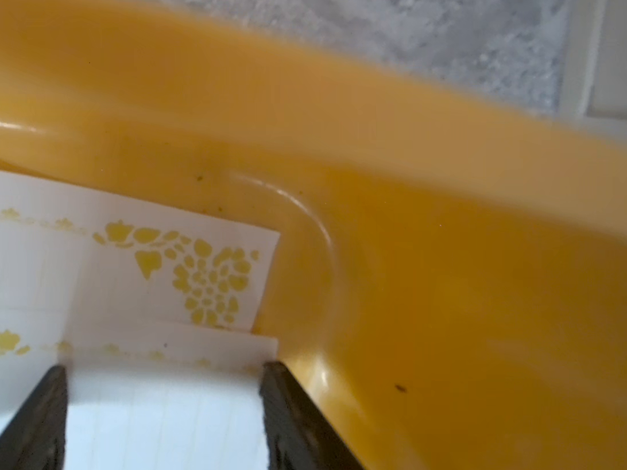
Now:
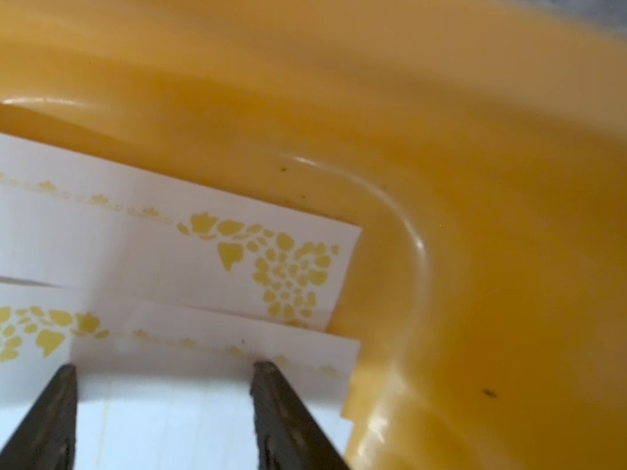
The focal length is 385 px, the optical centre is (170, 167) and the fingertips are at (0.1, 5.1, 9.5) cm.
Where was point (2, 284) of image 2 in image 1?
out of view
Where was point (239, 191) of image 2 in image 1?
[155, 199]
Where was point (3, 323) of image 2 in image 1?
out of view
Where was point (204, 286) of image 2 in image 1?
[123, 295]
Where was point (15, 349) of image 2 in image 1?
out of view
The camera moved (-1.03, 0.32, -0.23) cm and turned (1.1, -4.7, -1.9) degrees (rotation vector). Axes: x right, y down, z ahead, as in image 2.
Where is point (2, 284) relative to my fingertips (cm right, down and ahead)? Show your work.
Same point in image 1: out of view, so can't triangulate
Depth by eye ≈ 8.8 cm
Right of the camera ≈ -3.8 cm
Down from the camera ≈ 2.5 cm
From the fingertips = (right, down, depth) - fingertips = (-3.8, 2.5, 8.8) - (0.1, 5.1, 9.5) = (-3.9, -2.6, -0.7) cm
If I closed now, would that point be between the fingertips? no
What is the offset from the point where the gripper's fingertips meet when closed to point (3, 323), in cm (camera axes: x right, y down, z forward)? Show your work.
Same point in image 1: out of view, so can't triangulate
Depth by eye ≈ 8.9 cm
Right of the camera ≈ -3.9 cm
Down from the camera ≈ 3.4 cm
From the fingertips = (right, down, depth) - fingertips = (-3.9, 3.4, 8.9) - (0.1, 5.1, 9.5) = (-4.0, -1.7, -0.6) cm
If I closed now, would that point be between the fingertips? maybe
